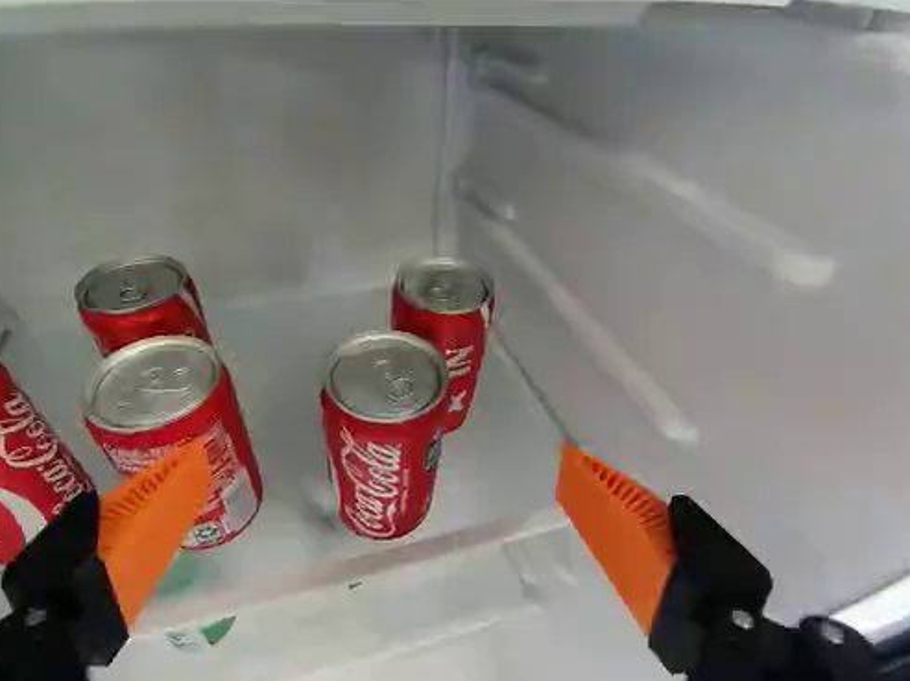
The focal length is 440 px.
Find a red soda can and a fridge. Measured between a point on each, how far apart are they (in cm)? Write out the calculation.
Red soda can: pixel (384, 388), depth ≈ 18.0 cm
Fridge: pixel (672, 111), depth ≈ 17.7 cm
Offset in the image plane ≈ 16.3 cm
Depth offset = 18.0 - 17.7 = 0.3 cm
Total distance = √(offset in the image plane² + depth offset²) = √(16.3² + 0.3²) = 16.3 cm
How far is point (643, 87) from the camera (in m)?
0.19
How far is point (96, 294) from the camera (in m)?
0.22
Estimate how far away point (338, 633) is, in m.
0.34
